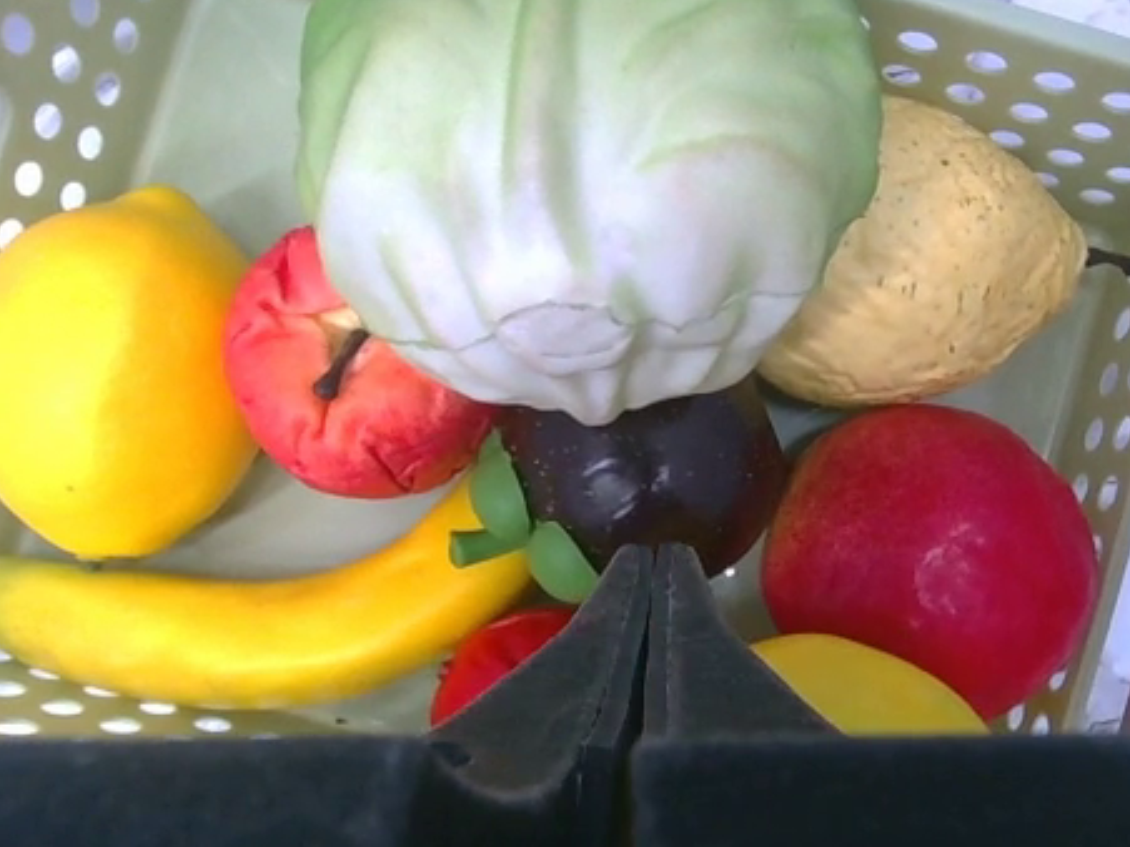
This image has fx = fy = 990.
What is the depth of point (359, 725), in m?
0.260
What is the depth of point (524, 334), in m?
0.141
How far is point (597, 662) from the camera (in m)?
0.097
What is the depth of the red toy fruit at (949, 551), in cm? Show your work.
Physical span ≈ 7.0 cm
Opposite edges: (789, 484), (1091, 612)
Apparent span = √((1091 - 789)² + (612 - 484)²) = 328 px
Depth = focal length · physical span / apparent span = 990 · 7.0 / 328 = 21.1 cm
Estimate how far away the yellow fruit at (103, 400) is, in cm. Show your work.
Physical span ≈ 8.2 cm
Opposite edges: (96, 204), (110, 557)
Apparent span = √((110 - 96)² + (557 - 204)²) = 353 px
Depth = focal length · physical span / apparent span = 990 · 8.2 / 353 = 23.0 cm
